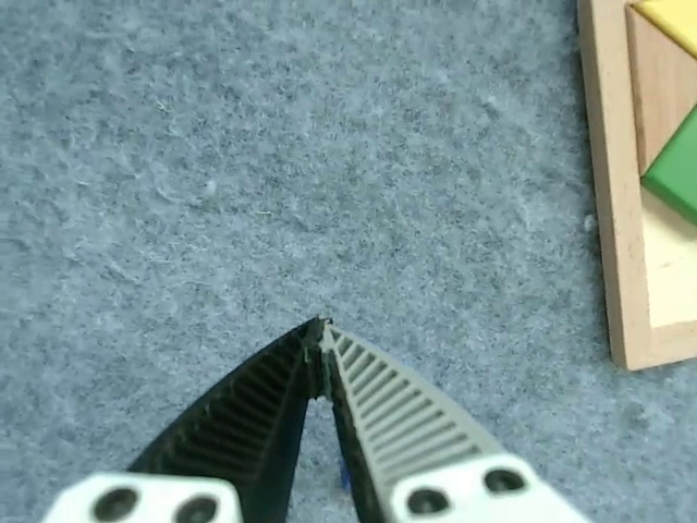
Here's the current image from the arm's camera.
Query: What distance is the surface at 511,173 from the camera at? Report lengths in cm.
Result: 15.4 centimetres
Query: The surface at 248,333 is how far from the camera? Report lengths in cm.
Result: 15.8 centimetres
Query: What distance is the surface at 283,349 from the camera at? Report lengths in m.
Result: 0.117 metres
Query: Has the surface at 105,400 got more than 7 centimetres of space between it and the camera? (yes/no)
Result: Yes
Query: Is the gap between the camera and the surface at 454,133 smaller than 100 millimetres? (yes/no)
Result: No
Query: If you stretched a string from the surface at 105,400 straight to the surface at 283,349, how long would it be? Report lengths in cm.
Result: 8.0 centimetres
